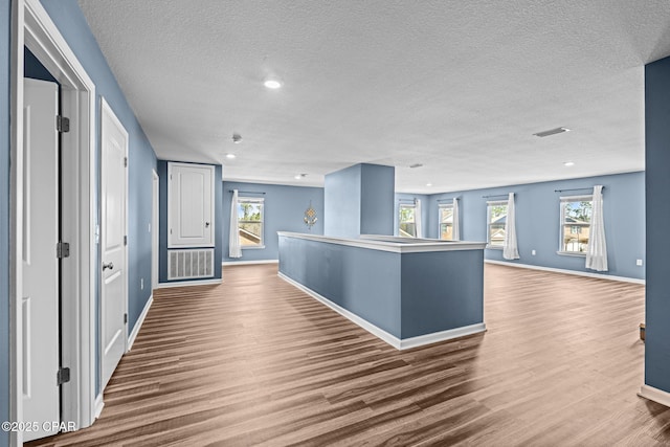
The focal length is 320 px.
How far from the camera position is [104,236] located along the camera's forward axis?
219 cm

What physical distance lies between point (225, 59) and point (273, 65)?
0.33 metres

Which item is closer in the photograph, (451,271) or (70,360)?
(70,360)

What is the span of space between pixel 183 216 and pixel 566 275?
8.47 m

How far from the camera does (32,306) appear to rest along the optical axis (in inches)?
67.0

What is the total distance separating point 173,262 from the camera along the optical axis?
5.88 m

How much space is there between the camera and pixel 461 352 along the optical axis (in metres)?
3.02

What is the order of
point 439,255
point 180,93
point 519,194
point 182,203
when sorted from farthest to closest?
1. point 519,194
2. point 182,203
3. point 439,255
4. point 180,93

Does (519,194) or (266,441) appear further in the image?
(519,194)

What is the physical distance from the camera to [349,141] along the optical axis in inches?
175

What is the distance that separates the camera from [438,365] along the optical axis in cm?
273

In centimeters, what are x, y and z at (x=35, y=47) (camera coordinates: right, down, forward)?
(-129, -75, 136)

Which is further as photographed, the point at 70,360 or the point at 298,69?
the point at 298,69

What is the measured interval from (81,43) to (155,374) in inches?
92.0

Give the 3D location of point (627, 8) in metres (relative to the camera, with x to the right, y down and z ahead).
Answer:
(1.53, -1.12, 1.66)

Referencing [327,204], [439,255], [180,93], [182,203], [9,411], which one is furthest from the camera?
[327,204]

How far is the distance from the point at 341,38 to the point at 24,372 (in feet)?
8.46

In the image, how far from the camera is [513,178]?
770 centimetres

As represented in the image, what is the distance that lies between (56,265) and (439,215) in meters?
11.2

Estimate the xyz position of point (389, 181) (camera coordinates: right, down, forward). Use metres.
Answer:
(1.10, -0.84, 6.36)

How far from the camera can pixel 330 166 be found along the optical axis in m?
6.44

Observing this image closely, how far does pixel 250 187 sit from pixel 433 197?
6.63 m

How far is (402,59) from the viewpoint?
2.21 m
